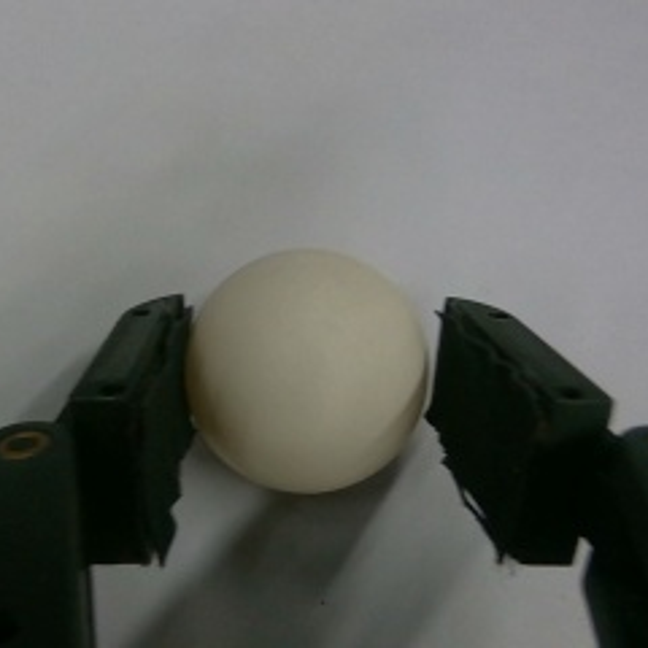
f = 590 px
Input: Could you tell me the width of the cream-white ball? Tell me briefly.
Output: 0.034 metres, roughly.
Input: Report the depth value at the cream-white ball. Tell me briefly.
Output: 0.072 metres.
